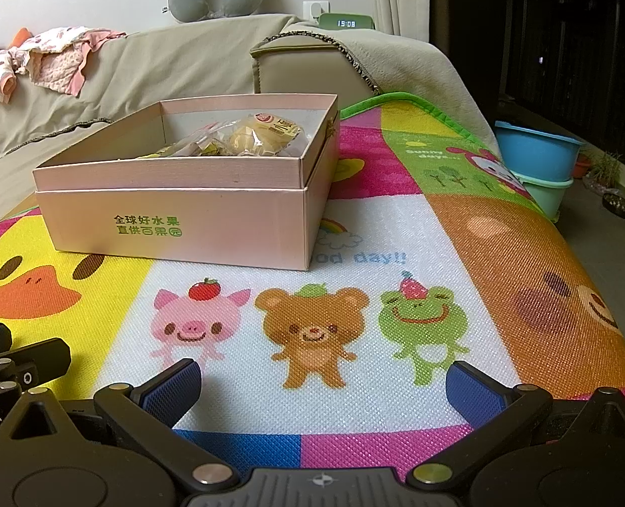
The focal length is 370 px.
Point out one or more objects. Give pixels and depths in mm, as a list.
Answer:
- cartoon play mat (418, 237): 245 mm
- snack packets (257, 137): 293 mm

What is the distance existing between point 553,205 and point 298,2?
109.1 centimetres

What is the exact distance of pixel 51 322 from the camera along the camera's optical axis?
18.1cm

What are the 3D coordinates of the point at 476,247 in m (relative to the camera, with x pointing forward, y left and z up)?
(0.231, -0.108, 0.005)

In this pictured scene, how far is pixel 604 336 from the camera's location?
16.2 cm

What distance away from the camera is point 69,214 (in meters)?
0.220

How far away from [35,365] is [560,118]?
326.4 centimetres

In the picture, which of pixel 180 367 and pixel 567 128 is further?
pixel 567 128

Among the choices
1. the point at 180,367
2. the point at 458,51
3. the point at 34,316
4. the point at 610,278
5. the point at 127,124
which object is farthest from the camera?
the point at 610,278

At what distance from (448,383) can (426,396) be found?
0.011 meters

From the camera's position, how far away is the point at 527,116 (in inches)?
103.20

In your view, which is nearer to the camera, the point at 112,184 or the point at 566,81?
the point at 112,184

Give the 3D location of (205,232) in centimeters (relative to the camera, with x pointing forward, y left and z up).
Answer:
(21.1, 6.2, 1.3)

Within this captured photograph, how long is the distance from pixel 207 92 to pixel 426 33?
0.619 m

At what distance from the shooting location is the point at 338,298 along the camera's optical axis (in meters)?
0.197

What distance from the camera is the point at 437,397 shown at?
0.468ft

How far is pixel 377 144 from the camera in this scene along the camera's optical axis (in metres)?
0.409

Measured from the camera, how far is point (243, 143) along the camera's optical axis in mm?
292
